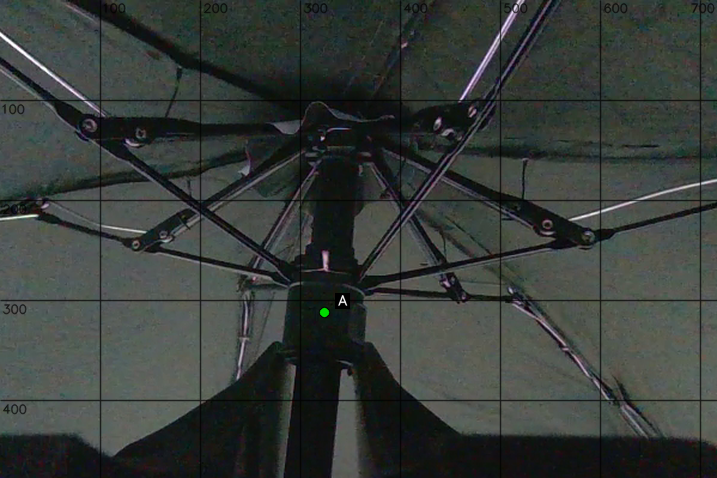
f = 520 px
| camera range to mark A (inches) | 6 |
